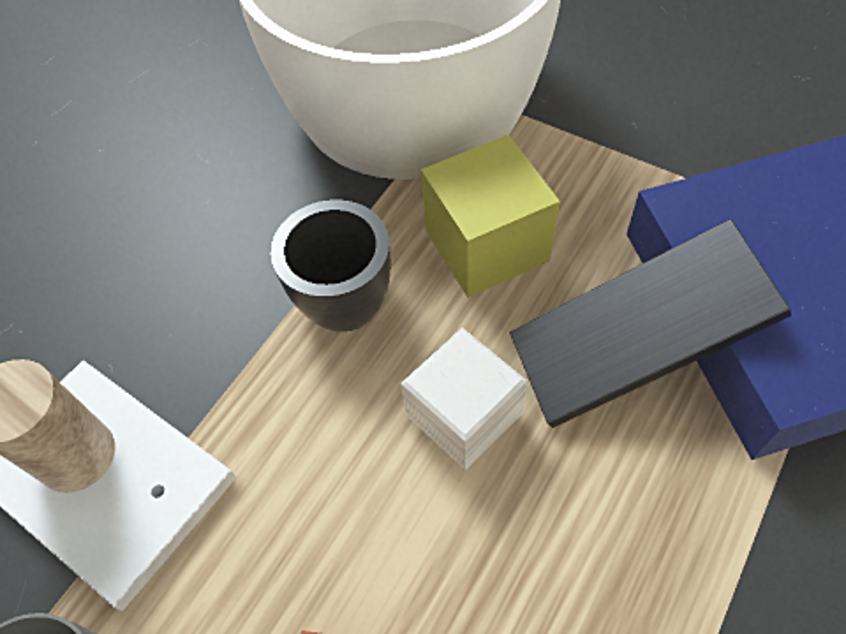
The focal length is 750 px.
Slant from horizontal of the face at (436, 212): 89°
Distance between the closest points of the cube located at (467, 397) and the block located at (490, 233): 3 cm
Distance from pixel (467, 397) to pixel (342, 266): 9 cm
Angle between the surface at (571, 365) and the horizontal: 24°
